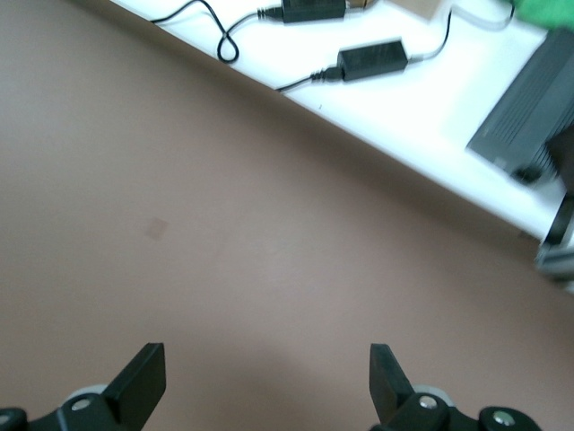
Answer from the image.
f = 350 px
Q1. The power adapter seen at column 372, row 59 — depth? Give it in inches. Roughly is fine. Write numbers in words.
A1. Twenty-one inches

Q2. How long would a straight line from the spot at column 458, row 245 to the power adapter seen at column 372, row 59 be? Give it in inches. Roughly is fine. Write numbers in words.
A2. Twelve inches

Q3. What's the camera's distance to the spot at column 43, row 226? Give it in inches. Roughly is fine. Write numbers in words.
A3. Twenty inches

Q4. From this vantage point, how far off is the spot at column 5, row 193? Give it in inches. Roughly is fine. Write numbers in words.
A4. Twenty inches

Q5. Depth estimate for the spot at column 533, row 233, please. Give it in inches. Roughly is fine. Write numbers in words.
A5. Nineteen inches

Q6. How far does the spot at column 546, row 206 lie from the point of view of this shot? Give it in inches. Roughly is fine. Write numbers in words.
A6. Twenty inches

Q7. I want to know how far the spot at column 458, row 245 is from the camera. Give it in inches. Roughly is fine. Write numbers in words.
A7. Nineteen inches

